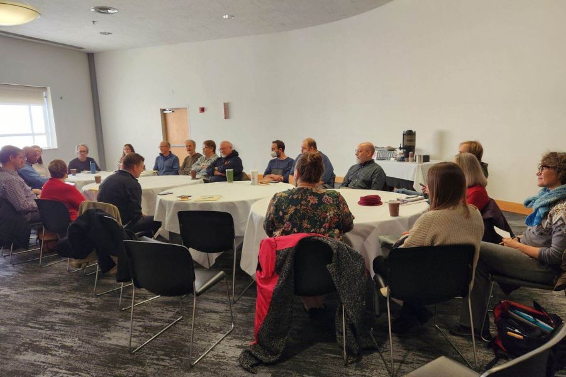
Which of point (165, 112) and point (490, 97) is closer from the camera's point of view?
point (490, 97)

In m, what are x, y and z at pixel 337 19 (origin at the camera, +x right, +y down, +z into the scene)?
(1.10, -3.42, 7.44)

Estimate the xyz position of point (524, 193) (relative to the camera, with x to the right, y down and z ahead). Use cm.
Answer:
(358, 8, 548)

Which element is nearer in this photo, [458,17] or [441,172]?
[441,172]

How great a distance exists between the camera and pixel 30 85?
27.1 feet

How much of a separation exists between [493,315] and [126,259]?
8.21 feet

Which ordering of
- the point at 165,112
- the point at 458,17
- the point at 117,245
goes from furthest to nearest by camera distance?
the point at 165,112 → the point at 458,17 → the point at 117,245

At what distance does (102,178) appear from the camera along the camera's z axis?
5492 millimetres

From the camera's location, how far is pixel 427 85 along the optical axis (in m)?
6.41

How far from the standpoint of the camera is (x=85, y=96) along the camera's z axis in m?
9.73

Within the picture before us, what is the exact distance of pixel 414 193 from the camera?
3.37m

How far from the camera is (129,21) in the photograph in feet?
23.2

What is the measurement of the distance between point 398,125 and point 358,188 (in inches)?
129

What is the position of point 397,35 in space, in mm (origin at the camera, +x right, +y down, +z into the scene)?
(2073, -2781, 6695)

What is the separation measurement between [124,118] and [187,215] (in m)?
8.22

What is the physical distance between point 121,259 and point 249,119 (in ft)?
22.0

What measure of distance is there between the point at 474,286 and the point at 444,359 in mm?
970

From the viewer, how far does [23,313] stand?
2.91 metres

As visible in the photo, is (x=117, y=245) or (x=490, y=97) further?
(x=490, y=97)

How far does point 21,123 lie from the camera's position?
8.21m

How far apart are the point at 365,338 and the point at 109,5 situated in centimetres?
647

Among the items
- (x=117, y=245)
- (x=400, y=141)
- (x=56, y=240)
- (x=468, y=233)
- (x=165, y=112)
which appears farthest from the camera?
(x=165, y=112)

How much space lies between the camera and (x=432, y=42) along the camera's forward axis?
623 centimetres
